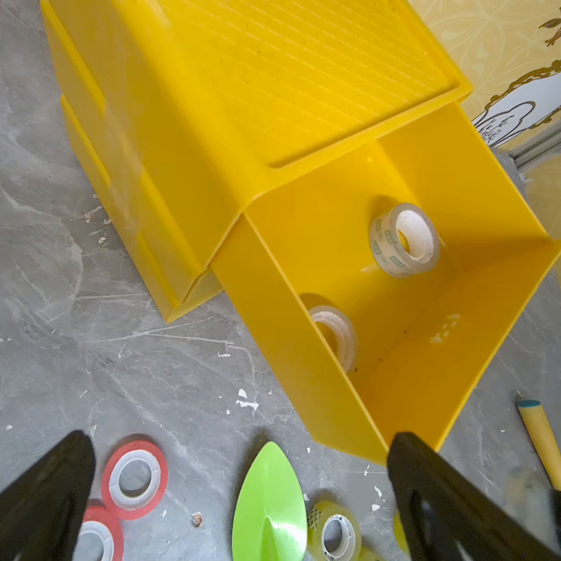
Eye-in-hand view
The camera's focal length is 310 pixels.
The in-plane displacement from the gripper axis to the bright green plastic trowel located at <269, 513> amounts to 3 cm right and 22 cm down.
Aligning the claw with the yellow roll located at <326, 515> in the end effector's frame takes 8 cm right and 22 cm down.
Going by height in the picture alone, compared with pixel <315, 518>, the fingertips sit higher.
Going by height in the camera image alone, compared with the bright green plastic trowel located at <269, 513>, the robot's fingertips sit higher.
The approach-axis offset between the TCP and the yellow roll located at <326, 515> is 10 cm.
